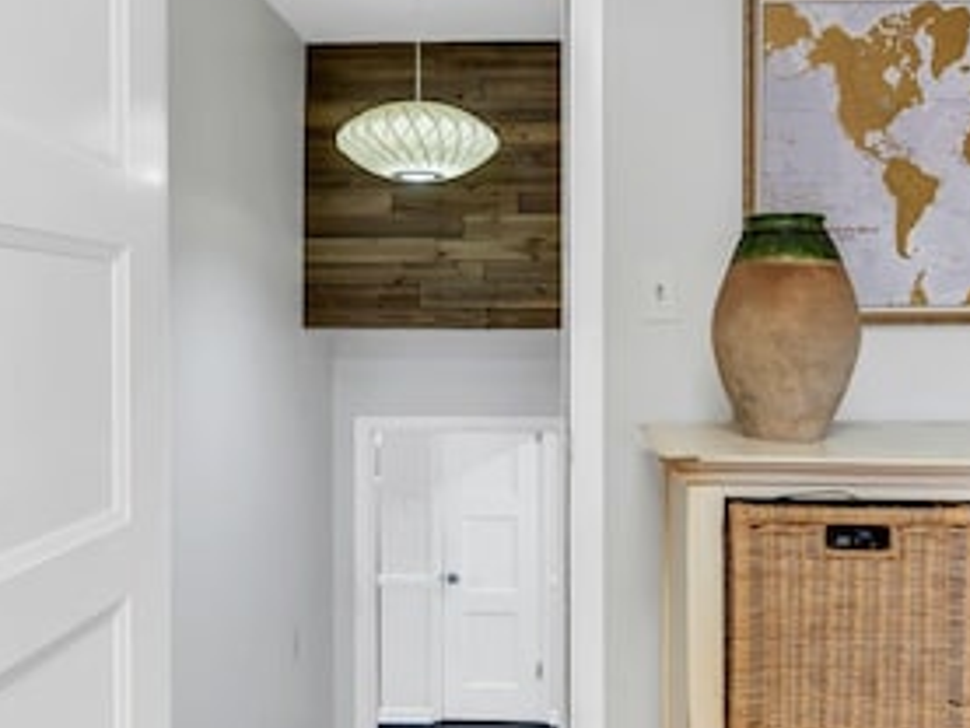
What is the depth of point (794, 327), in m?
1.727
